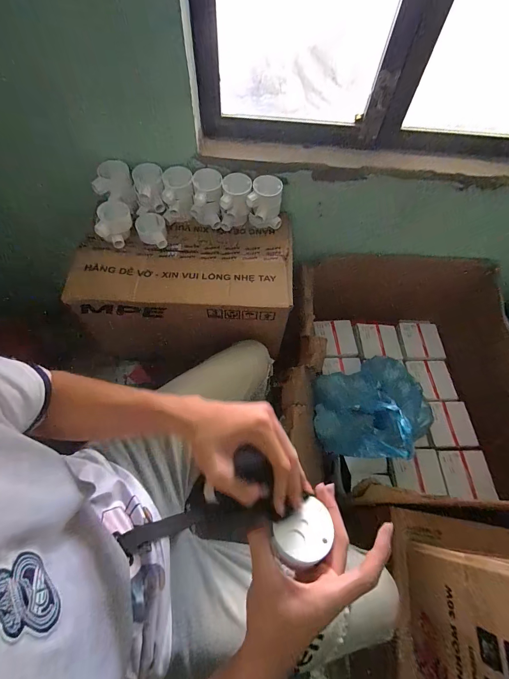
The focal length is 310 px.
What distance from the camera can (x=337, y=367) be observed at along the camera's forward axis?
90.9 cm

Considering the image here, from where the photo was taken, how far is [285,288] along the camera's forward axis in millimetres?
668

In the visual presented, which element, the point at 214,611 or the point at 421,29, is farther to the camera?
the point at 421,29

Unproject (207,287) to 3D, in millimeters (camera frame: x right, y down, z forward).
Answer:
(-101, -113, 667)

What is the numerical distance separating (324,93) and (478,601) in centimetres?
130.1

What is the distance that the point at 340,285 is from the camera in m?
0.934

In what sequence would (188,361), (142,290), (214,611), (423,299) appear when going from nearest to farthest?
1. (214,611)
2. (142,290)
3. (188,361)
4. (423,299)

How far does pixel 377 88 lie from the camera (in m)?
0.660

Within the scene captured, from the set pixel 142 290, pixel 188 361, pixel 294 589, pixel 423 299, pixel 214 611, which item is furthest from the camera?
pixel 423 299

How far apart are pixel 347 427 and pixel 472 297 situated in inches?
20.88

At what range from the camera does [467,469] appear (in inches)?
30.54

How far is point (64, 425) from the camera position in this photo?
0.392 meters

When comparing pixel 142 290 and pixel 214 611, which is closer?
pixel 214 611

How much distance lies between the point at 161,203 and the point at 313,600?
2.412 feet

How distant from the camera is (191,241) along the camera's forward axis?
0.735 metres

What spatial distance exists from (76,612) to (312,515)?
9.03 inches

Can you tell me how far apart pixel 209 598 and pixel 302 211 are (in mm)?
804

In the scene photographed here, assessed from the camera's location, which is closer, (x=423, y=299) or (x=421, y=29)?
(x=421, y=29)

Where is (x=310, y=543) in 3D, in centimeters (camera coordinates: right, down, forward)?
(5.7, 20.7, 31.6)

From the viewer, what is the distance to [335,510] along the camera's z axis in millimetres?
346

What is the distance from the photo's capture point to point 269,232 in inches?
29.96

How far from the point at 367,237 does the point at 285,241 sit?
0.263 meters

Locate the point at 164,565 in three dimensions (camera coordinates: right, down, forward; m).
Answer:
(-0.129, 0.325, 0.447)
